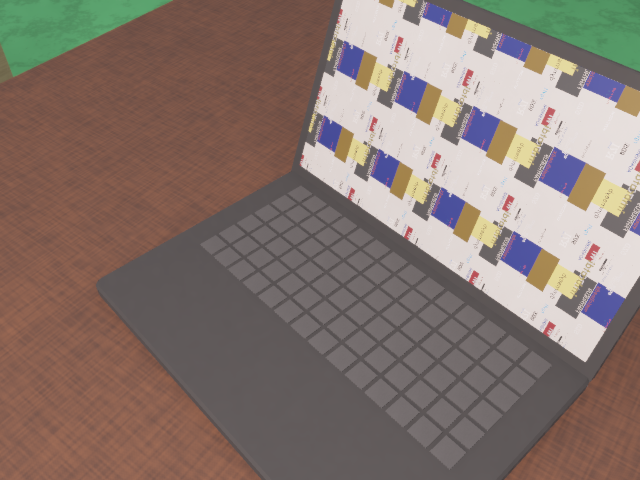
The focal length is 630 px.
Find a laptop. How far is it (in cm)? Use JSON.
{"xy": [411, 255], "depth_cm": 51.6}
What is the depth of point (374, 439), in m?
0.401
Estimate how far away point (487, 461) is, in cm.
39.1
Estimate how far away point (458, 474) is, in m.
0.385
